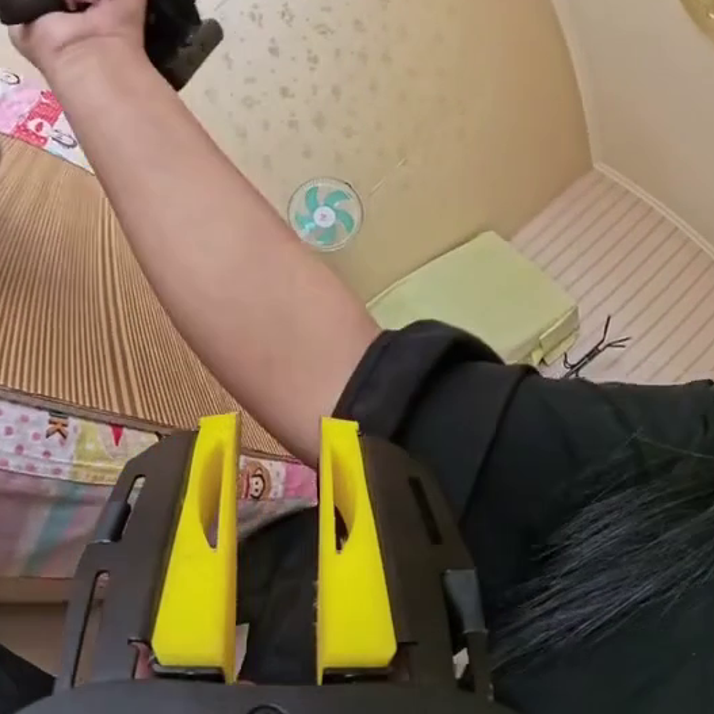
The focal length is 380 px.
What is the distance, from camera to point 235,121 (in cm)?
161.5

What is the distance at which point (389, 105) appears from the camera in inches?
75.32

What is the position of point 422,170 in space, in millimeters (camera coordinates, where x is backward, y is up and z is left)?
(-2323, 1185, -440)

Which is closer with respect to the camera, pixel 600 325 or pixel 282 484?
pixel 282 484

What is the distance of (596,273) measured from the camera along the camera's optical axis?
9.100 ft

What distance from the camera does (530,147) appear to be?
8.292 ft

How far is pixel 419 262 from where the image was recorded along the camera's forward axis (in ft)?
9.541

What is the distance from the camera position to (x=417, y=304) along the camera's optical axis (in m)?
2.799

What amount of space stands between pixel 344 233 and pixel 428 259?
1138mm

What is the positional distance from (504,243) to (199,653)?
318.1 cm

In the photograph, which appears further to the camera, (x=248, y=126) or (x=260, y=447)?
(x=248, y=126)

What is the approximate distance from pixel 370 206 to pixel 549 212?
70.58 inches

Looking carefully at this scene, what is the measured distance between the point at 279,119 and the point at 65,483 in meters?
1.933

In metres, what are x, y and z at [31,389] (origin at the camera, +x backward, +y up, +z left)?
(-0.293, -0.019, 0.324)

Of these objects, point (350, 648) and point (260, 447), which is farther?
point (260, 447)

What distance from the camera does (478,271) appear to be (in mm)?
2780

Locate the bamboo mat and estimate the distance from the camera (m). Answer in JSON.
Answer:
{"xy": [35, 291], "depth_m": 0.394}

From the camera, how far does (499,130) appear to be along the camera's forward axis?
7.612 ft
